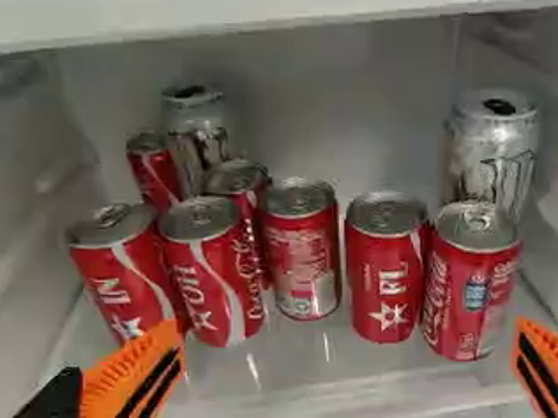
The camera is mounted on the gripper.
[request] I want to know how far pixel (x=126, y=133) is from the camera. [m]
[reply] roughly 0.447 metres
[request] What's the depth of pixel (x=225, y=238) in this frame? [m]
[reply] roughly 0.280 metres
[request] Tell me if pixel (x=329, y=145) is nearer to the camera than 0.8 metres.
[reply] yes
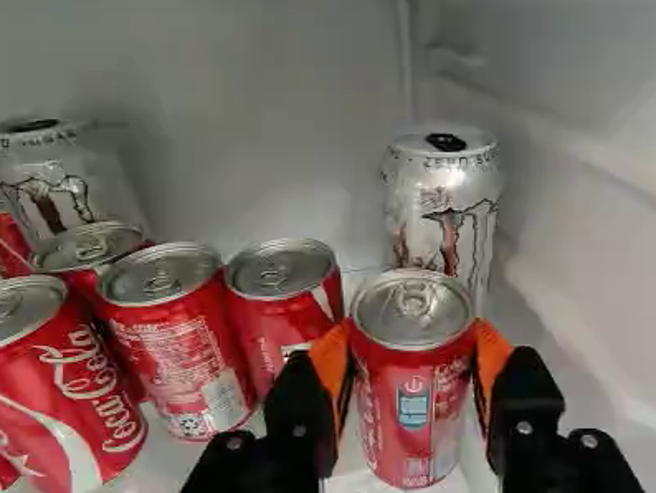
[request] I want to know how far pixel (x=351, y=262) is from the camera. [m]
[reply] roughly 0.405 metres
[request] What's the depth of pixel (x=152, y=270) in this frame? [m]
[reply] roughly 0.213 metres
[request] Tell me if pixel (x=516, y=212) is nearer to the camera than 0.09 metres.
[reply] no
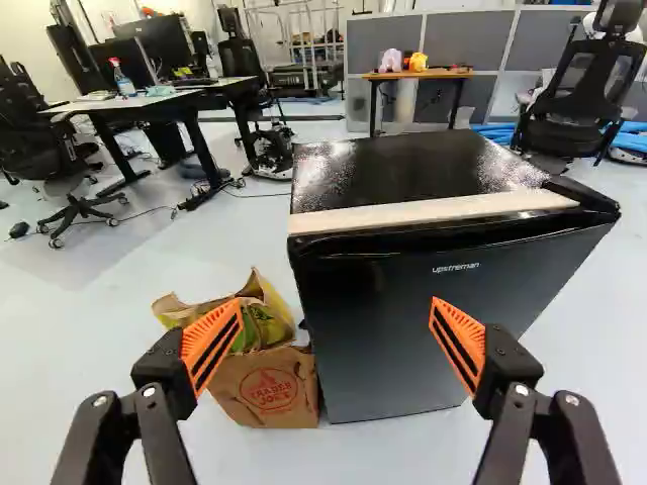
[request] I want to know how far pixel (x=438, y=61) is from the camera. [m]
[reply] roughly 2.484 metres
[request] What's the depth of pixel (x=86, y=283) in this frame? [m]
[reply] roughly 1.364 metres
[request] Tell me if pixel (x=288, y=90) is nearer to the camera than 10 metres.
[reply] yes
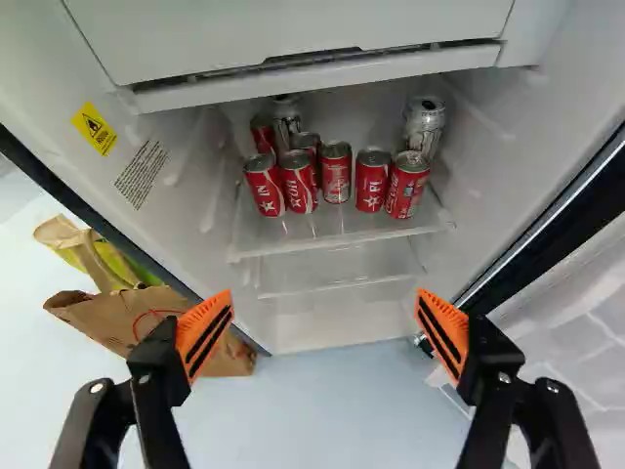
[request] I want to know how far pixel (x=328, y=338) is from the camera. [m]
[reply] roughly 0.647 metres
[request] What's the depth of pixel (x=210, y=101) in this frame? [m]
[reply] roughly 0.216 metres
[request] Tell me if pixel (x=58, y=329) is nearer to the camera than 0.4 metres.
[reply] no
